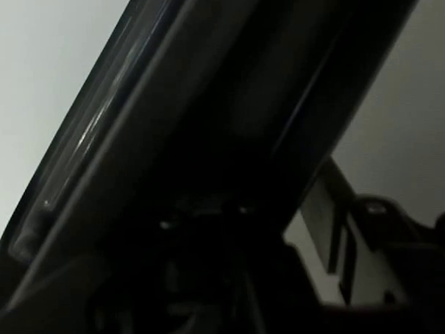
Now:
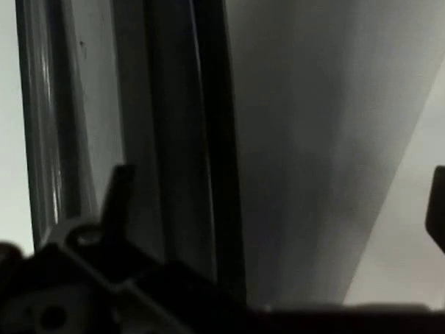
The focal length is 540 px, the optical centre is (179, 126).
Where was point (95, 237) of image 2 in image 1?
on the gripper
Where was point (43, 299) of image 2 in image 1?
on the gripper
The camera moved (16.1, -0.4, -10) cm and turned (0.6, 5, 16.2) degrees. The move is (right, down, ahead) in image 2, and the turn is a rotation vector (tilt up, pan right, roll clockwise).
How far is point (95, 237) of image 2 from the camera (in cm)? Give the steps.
In image 1: it moves with the camera, so can't triangulate
Depth ~ 11.5 cm
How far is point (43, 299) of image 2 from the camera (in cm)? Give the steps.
In image 1: it moves with the camera, so can't triangulate
Depth ~ 11.1 cm
